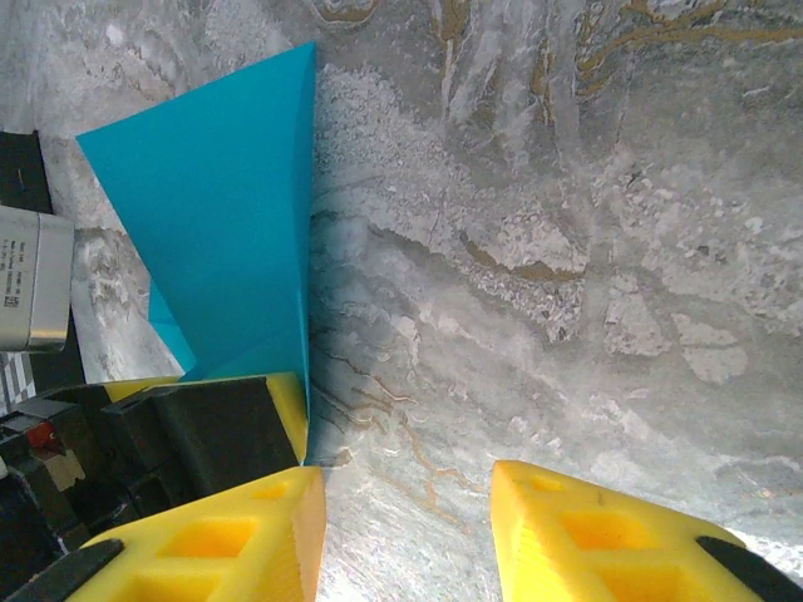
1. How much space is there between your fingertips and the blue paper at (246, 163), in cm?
16.8
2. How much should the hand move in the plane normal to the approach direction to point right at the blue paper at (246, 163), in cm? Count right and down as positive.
(-6.9, -3.6)
